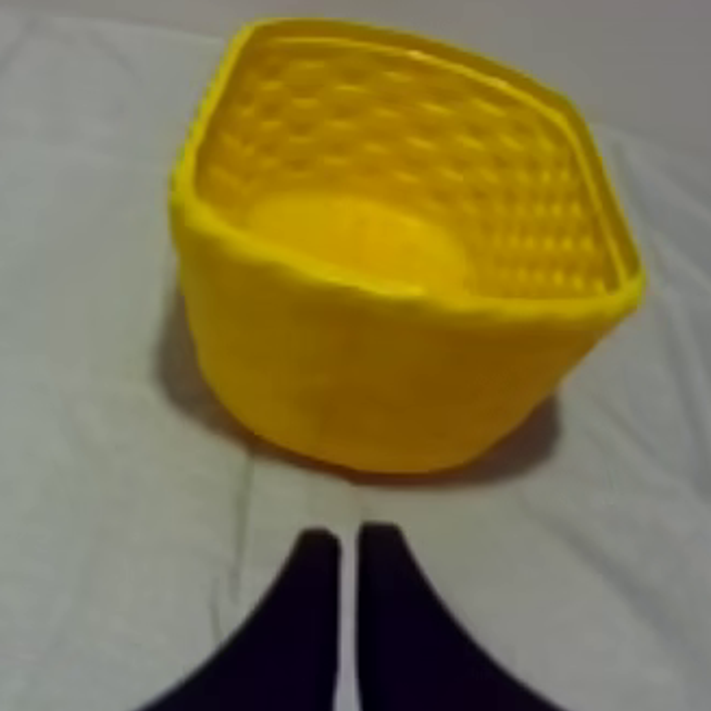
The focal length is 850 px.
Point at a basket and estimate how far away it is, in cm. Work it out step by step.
Location: (390, 362)
Edges: (173, 174), (605, 336)
Size in pixels = √((605 − 173)² + (336 − 174)²) = 461 px
True size ≈ 16.2 cm
Distance from the camera = focal length × true size / size in pixels = 850 × 16.2 / 461 = 29.9 cm
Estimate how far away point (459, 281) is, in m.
0.45
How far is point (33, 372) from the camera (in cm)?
33.9
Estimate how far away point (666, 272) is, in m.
0.51
